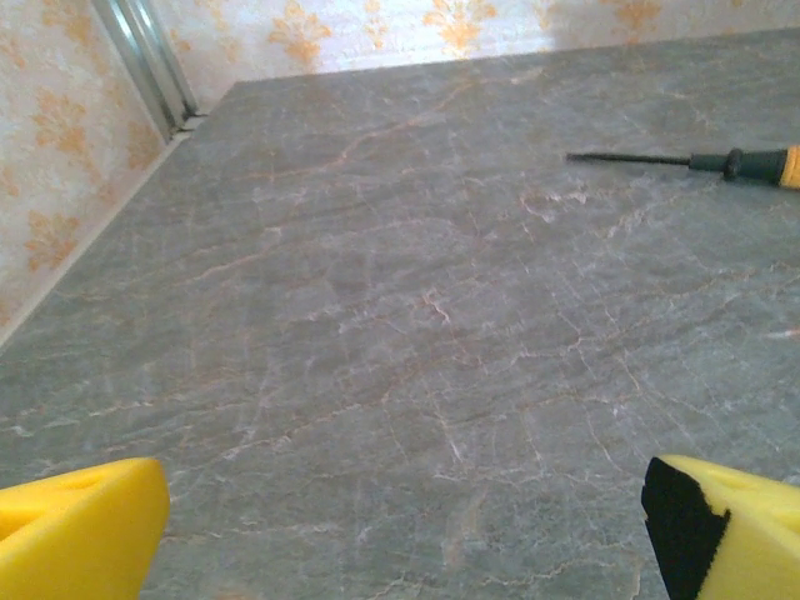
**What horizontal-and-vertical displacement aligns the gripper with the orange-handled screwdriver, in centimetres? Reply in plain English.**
Approximately 18.7 centimetres to the right and 2.6 centimetres up.

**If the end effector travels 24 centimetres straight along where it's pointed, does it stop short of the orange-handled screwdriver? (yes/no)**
no

